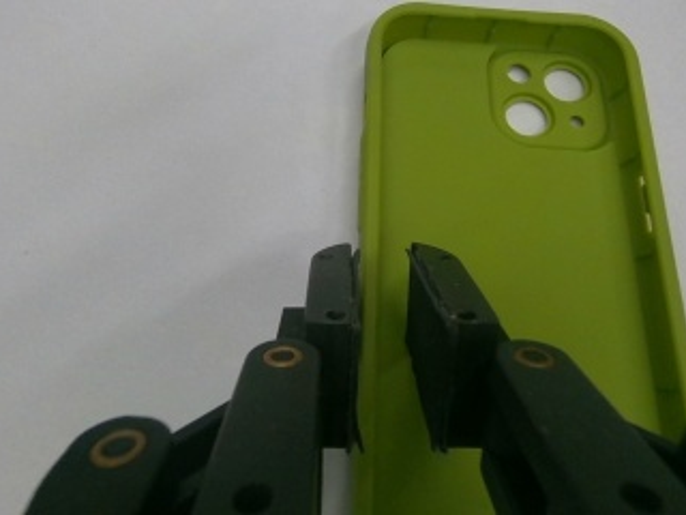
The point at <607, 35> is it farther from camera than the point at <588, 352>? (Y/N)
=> Y
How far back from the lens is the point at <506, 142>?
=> 0.122m
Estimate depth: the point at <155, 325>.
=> 0.112m
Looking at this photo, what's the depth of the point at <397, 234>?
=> 0.110m
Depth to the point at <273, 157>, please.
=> 0.129m
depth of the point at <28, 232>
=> 0.118m
